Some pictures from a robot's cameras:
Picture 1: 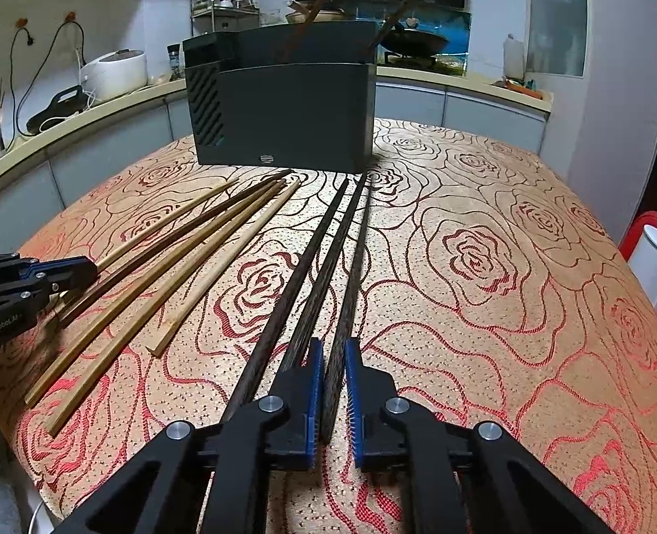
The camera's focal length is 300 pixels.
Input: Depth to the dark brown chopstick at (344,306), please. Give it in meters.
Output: 0.154
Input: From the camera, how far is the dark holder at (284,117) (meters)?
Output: 0.273
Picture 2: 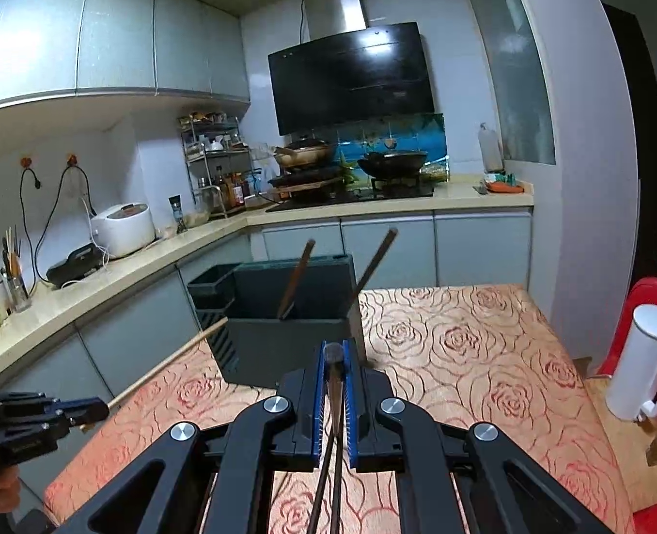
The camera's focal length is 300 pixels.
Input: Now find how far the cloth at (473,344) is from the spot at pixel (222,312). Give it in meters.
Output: 0.352
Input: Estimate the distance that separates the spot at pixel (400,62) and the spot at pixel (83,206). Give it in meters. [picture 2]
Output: 1.695
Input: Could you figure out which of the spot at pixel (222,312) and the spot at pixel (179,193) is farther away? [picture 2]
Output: spot at pixel (179,193)
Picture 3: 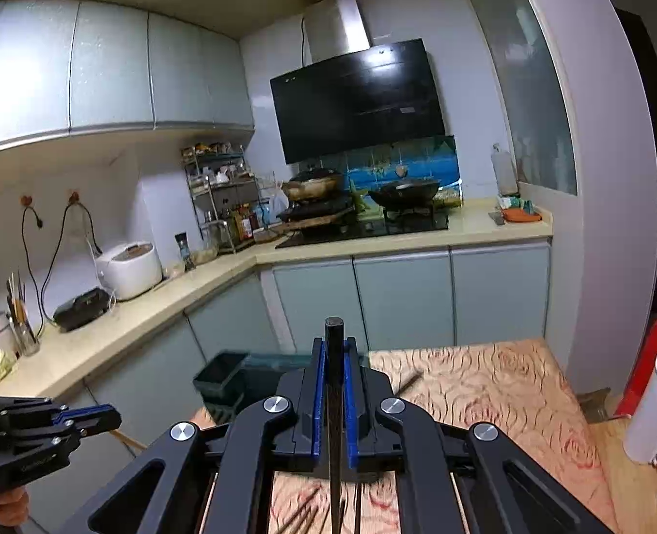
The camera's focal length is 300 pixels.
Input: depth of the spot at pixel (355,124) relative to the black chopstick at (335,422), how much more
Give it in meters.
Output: 1.246
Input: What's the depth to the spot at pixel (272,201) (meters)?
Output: 1.765
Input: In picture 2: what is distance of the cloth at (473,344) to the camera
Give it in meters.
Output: 0.394
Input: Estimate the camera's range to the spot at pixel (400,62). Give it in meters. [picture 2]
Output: 1.202
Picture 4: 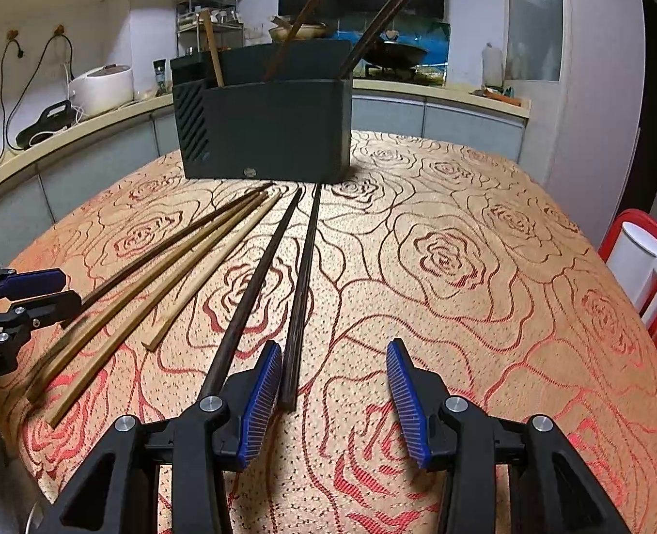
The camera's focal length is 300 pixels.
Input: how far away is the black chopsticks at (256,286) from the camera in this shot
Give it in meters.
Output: 0.177
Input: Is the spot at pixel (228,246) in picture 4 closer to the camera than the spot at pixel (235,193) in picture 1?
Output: yes
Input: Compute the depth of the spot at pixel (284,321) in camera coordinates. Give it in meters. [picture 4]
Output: 0.158
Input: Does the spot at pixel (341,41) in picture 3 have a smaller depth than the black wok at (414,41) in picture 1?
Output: no
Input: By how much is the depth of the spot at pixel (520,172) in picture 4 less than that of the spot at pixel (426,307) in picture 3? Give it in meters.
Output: 0.661
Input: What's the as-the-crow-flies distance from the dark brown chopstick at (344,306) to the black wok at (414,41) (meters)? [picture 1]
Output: 1.216
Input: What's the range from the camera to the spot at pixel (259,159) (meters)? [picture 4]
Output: 0.315
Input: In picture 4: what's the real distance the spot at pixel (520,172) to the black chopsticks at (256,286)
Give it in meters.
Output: 0.479
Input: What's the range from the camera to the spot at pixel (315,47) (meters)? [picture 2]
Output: 1.285
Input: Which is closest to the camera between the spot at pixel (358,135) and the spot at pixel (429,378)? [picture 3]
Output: spot at pixel (429,378)
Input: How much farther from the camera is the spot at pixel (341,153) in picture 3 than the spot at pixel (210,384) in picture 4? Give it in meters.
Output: 1.422
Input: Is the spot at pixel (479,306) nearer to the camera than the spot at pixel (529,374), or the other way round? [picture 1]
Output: spot at pixel (529,374)
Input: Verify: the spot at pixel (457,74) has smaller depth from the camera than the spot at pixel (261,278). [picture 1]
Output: no
